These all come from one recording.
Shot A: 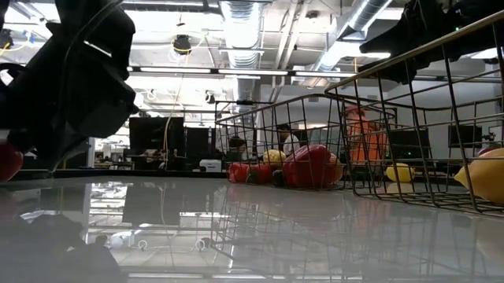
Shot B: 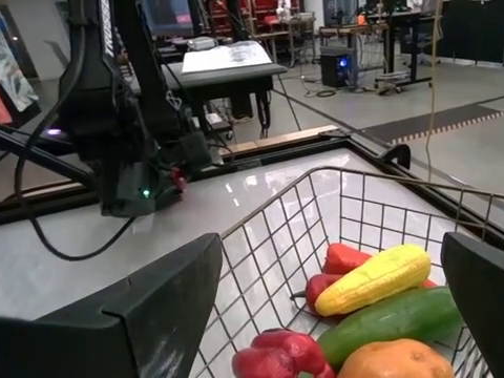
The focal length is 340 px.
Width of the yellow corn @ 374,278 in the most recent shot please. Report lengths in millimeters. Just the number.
37
